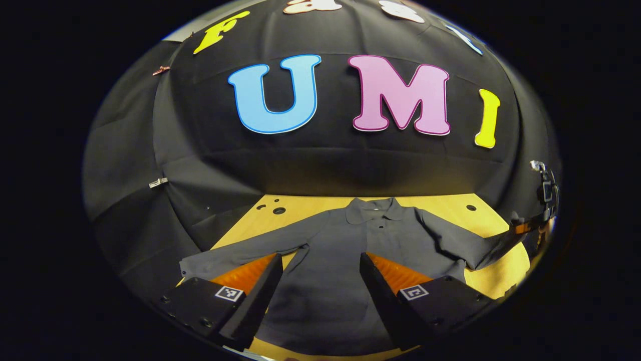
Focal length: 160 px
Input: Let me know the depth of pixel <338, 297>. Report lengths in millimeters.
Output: Somewhere near 259 mm.
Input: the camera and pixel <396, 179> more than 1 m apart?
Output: No
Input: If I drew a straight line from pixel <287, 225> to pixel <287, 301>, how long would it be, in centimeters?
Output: 31 cm
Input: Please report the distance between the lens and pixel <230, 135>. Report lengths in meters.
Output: About 0.55 m.
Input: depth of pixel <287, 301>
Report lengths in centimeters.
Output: Somewhere near 26 cm.
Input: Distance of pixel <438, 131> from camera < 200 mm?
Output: No
